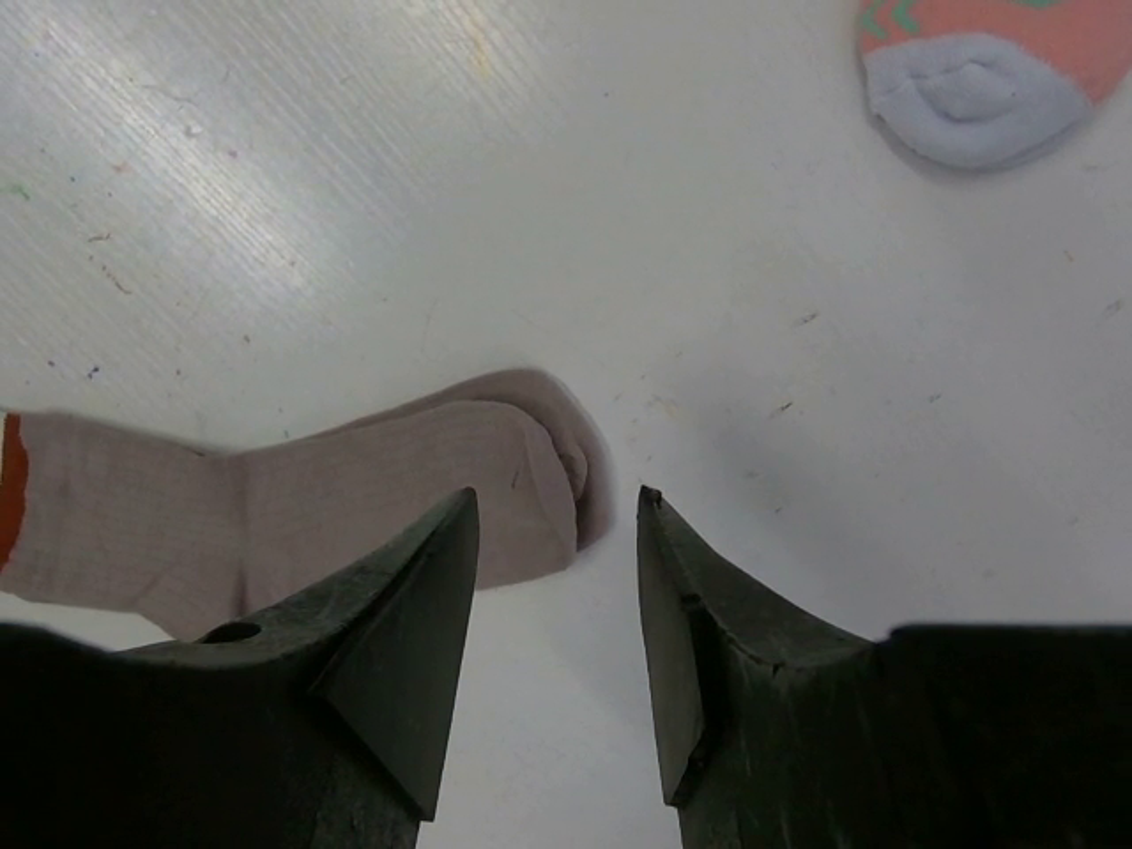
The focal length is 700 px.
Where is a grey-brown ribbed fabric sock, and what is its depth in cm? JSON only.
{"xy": [119, 520], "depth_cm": 27.8}
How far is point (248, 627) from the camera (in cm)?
8.0
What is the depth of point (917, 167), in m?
0.252
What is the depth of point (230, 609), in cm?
28.0
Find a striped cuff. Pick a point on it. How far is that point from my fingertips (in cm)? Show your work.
Where the fingertips would meet: at (555, 507), depth ~ 14.9 cm
Striped cuff: at (13, 455), depth ~ 26.9 cm
Forward = object depth - fingertip depth = 26.9 - 14.9 = 12.0 cm
Right of the fingertips ~ -21.7 cm
Down from the fingertips ~ -0.5 cm
Total distance = sqrt(forward**2 + right**2 + down**2) = sqrt(12.0**2 + (-21.7)**2 + (-0.5)**2) = 24.8 cm
